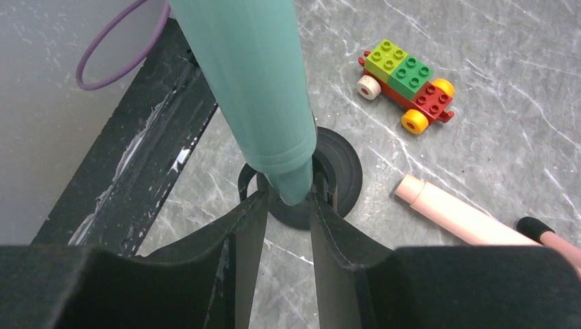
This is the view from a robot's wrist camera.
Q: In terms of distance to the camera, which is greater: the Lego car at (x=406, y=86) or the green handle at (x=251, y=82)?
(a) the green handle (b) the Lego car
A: (b)
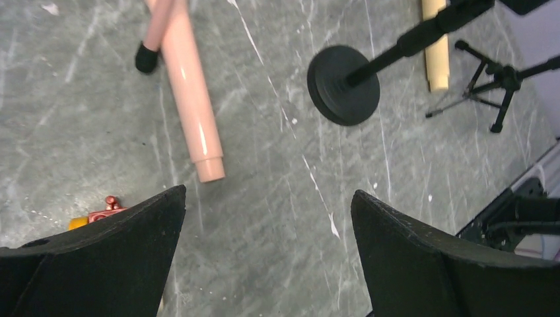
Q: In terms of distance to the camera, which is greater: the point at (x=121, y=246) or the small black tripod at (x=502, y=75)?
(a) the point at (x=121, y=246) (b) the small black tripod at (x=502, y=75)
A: (b)
